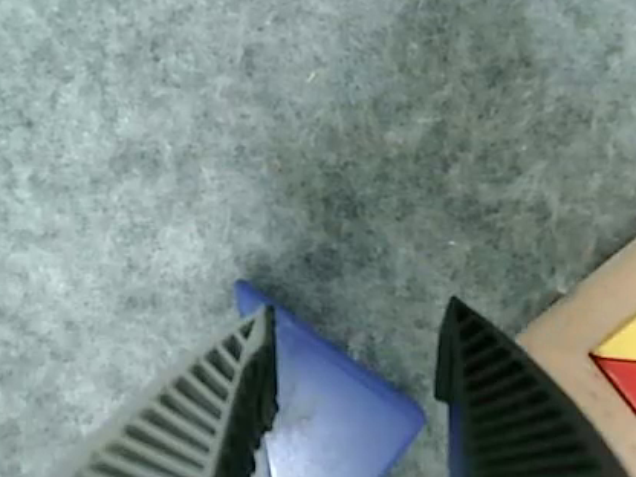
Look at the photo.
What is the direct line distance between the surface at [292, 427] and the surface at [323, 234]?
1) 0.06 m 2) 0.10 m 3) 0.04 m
3
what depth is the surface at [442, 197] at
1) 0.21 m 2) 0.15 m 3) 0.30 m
2
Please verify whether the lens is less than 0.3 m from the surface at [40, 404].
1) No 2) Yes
2
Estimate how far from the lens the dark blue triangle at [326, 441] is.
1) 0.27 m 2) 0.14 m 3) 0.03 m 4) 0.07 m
2
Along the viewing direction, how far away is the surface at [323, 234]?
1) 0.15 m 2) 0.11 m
1
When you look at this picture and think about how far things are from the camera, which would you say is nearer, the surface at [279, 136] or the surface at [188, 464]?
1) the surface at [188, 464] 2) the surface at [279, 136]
1
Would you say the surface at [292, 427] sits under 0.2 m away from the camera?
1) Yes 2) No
1
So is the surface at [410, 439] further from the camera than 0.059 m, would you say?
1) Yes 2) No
1
